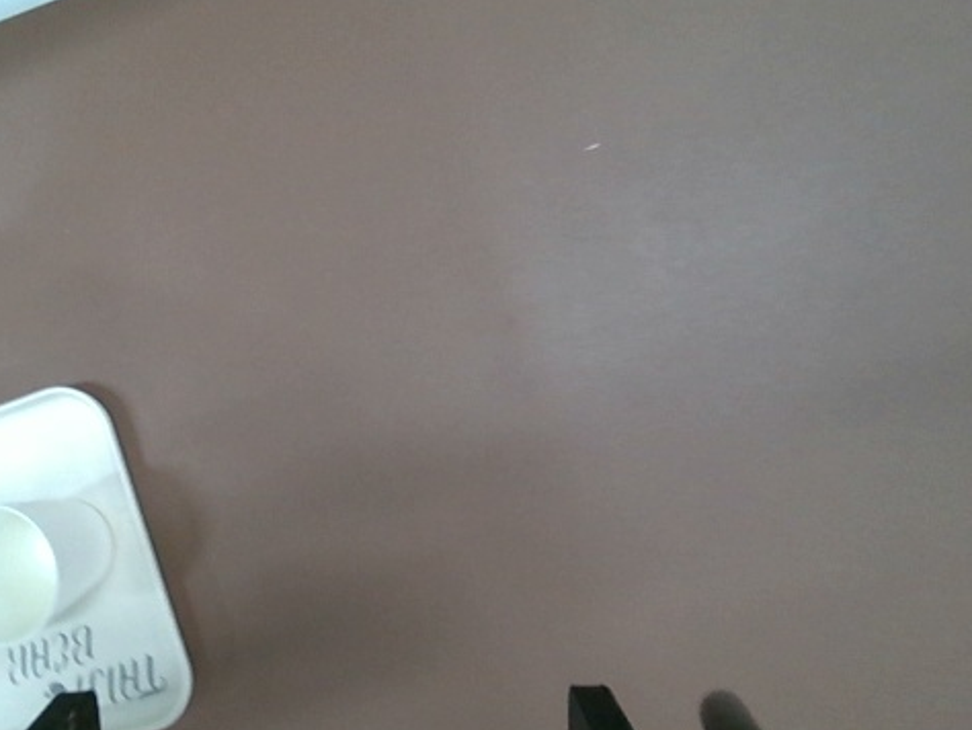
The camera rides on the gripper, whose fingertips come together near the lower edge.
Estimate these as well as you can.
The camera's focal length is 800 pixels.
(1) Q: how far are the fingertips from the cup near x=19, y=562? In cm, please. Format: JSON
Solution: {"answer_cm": 33.0}
